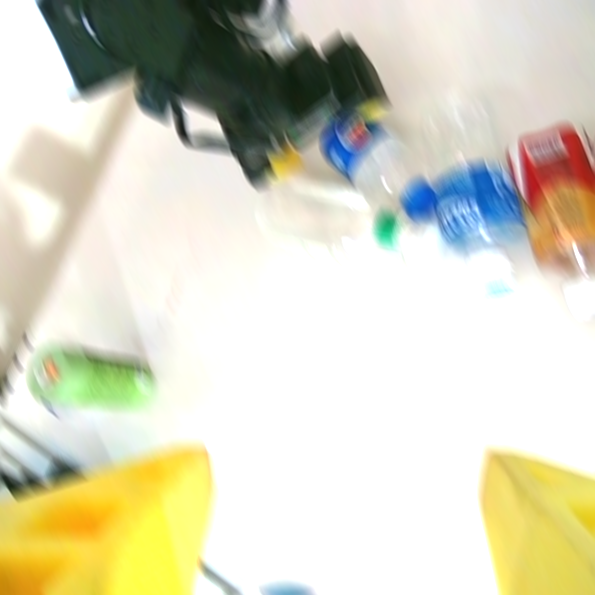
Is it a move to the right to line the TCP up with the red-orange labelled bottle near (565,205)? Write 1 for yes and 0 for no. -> 1
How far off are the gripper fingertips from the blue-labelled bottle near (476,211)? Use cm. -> 29.8
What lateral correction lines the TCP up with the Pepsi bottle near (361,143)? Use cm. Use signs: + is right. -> 1.4
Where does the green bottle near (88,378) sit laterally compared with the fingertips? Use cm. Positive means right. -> -23.4
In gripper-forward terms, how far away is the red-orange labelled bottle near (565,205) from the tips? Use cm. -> 26.3
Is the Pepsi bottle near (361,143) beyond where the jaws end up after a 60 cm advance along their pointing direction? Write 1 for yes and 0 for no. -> 0
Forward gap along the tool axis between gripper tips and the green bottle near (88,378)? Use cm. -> 29.0
